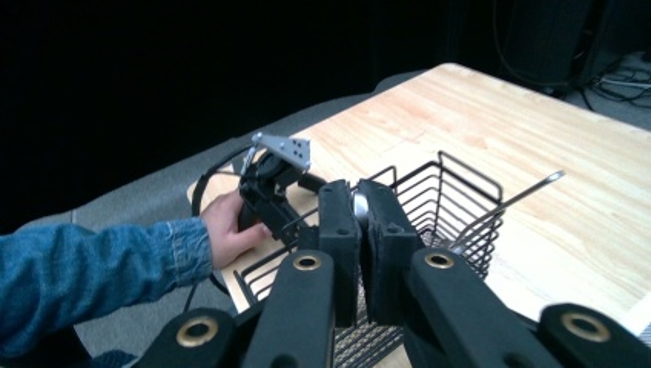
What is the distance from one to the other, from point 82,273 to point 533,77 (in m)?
1.832

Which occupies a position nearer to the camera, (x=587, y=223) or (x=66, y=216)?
(x=587, y=223)

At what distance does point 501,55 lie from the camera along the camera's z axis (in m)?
1.465

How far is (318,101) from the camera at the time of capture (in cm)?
161.1

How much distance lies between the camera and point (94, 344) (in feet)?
3.524

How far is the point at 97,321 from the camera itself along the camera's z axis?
1.134 metres

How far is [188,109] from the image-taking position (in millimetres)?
1367

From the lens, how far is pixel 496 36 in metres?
1.517

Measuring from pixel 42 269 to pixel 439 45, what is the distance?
169.6 cm

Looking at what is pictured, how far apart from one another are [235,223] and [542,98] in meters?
0.540

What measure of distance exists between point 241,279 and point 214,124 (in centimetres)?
133.6

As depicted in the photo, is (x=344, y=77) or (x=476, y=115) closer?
(x=476, y=115)

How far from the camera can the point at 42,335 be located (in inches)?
12.56

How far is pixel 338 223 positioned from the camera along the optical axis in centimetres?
8.1

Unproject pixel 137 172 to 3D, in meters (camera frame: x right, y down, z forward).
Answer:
(-0.802, -0.049, 1.420)

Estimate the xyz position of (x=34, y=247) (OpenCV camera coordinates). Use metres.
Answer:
(-0.269, 0.059, 0.307)
